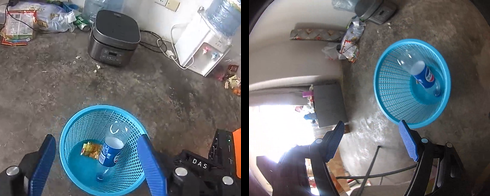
The spot at pixel x=170, y=60 vs the rice cooker near x=113, y=38: is the first one nearer the camera?
No.
Measure the rice cooker near x=113, y=38 to the spot at pixel x=162, y=20, straight line. (in inches) Leave out the unit.
25.5
between the spot at pixel x=68, y=129 and the spot at pixel x=1, y=117 which is further from camera
spot at pixel x=1, y=117
What's the depth to the spot at pixel x=6, y=86? (in inches) Leave out the unit.
24.2
The spot at pixel x=186, y=116 is how far from the camera? (in inches) Leave out the unit.
35.4
Tell me how far into the scene the spot at pixel x=84, y=45 sits, measured from the camera. (in inches) Leave out the unit.
35.9
Estimate how far from the lens the spot at pixel x=162, y=20 is. (in inches) Leave out the unit.
45.6
